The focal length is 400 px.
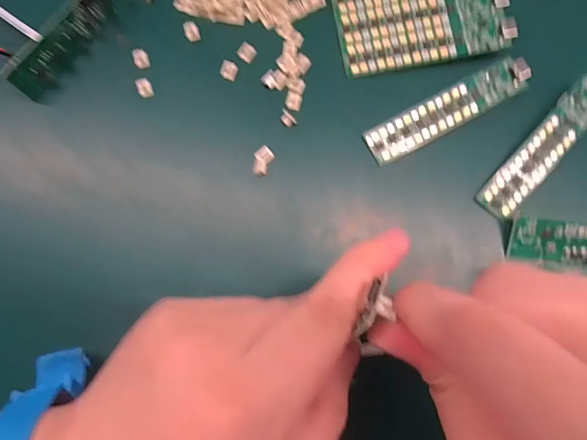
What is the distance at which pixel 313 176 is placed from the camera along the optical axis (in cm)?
20.8

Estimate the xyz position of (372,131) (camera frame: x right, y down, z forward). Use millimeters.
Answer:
(40, -45, 213)

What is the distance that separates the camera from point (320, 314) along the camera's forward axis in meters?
0.116

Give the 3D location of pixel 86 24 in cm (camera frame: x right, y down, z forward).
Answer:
(-11.0, -10.4, 20.5)

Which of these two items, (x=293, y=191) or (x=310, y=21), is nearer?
(x=293, y=191)

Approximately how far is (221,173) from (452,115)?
4.73 inches

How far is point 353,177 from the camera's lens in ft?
0.688

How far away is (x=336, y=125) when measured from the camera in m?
0.214

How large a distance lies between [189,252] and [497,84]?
0.177 m

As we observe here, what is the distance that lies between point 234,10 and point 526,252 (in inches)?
7.65

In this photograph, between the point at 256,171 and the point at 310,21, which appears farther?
the point at 310,21

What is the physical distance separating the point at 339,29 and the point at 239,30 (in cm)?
5.5

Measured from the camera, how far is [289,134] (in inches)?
8.32

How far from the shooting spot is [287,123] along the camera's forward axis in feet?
0.691

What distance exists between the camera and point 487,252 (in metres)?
0.210

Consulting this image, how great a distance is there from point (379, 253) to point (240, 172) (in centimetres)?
9.8

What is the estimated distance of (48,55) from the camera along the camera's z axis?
0.646 ft

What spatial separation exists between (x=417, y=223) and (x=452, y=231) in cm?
1.8

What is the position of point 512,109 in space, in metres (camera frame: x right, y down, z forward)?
(0.117, -0.060, 0.233)

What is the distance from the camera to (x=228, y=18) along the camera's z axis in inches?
8.63
